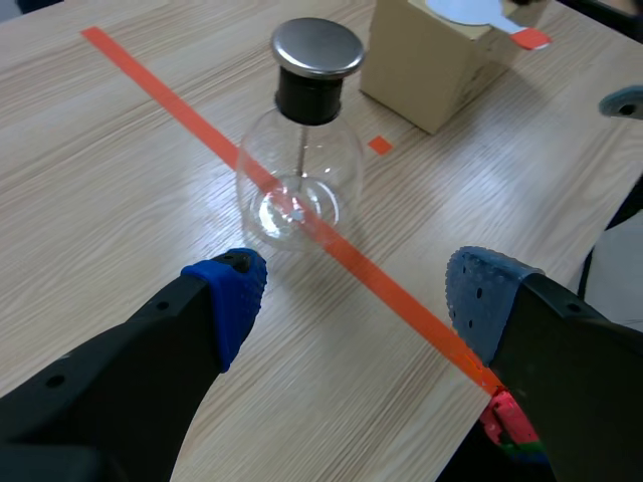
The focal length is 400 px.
Let me know the depth of the point at column 206, row 130. Tell me briefly. 37.0 cm from the camera.
the camera and the point at column 301, row 164 more than 40 cm apart? Reply YES or NO. NO.
Has the point at column 310, row 395 got more than 40 cm of space between it and the camera? Reply YES or NO. NO.
Need the camera-distance difference: the point at column 484, row 100 minus the point at column 509, row 237. Tell me briefly. by 8.9 cm
Could you tell me how far apart the point at column 612, row 358 and the point at column 301, row 164 really are? Tell me briefly. Looks like 20.6 cm.
depth of the point at column 458, row 302
Tell me briefly. Close to 13.1 cm.
How far is the point at column 612, row 358 from where the picture was taken? Tell me briefly. Around 7.3 cm.
How far is the point at column 509, row 237 away from the point at column 310, row 395? Tell me briefly. roughly 21.9 cm
